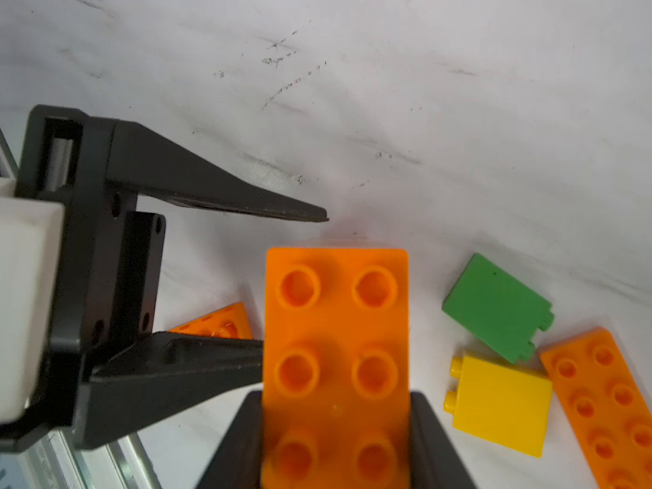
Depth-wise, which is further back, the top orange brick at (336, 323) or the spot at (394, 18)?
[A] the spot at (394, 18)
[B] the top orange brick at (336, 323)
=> A
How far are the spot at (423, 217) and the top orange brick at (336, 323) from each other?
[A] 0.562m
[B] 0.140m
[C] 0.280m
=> B
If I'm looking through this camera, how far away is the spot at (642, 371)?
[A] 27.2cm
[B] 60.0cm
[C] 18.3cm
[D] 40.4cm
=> C
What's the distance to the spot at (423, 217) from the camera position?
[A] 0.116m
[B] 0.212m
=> B
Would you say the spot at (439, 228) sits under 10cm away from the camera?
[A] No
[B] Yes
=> A
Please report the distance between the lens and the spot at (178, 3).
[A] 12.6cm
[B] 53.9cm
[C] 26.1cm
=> C
